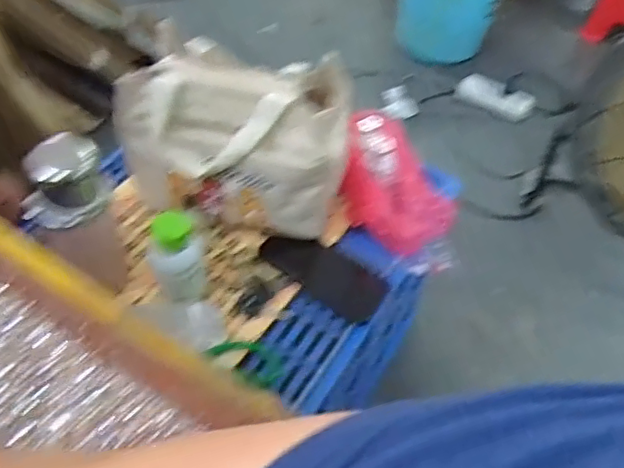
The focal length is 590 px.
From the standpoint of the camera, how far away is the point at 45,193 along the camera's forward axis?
587 millimetres

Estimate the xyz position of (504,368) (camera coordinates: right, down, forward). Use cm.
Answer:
(38.6, 26.9, 117.2)

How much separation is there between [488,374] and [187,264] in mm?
738

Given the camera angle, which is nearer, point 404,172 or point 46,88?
point 404,172

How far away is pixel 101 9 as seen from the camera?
134.7 cm

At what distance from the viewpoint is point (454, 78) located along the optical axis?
5.675 feet

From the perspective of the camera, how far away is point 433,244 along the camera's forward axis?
803 millimetres

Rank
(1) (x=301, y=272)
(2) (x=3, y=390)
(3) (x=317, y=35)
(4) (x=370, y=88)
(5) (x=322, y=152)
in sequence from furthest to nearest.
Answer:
(3) (x=317, y=35), (4) (x=370, y=88), (1) (x=301, y=272), (5) (x=322, y=152), (2) (x=3, y=390)

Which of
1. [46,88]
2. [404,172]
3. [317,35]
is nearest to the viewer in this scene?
[404,172]

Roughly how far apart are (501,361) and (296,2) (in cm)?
146.3

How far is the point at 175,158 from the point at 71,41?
2.453 feet

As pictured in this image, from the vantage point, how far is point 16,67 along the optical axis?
115.9 cm

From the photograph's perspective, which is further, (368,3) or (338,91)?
(368,3)

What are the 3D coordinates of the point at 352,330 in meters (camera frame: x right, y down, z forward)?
(0.050, 0.118, 0.716)

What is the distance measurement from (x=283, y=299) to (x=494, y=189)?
87.0cm

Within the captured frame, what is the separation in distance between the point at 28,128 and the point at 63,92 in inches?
4.62

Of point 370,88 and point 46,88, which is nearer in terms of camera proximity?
point 46,88

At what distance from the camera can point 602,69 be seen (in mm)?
1241

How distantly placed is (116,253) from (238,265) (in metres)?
0.148

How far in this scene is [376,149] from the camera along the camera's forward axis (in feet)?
2.542

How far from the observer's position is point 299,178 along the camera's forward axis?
0.676 m

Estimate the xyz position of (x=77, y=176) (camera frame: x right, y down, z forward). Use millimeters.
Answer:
(-228, -56, 570)

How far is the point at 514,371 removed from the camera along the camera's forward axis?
117.1 centimetres
